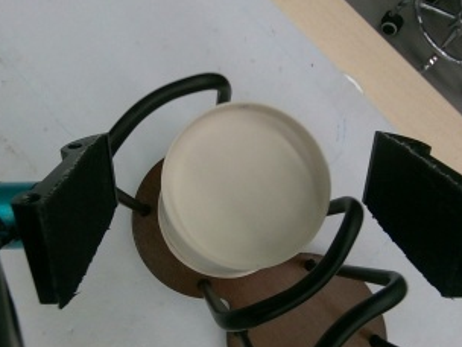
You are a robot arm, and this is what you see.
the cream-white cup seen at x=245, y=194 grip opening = 2 in
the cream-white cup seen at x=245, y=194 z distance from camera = 4 in
